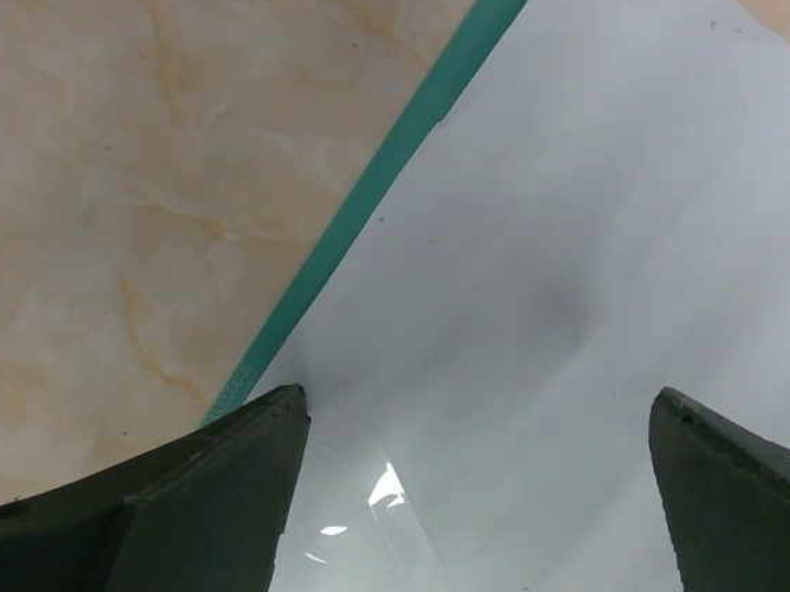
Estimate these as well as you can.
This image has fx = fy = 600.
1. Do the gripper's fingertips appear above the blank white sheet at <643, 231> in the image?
No.
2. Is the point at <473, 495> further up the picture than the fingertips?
No.
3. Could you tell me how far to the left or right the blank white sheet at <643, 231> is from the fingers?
Right 4.9 cm.
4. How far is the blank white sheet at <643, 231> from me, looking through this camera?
17.2 cm.
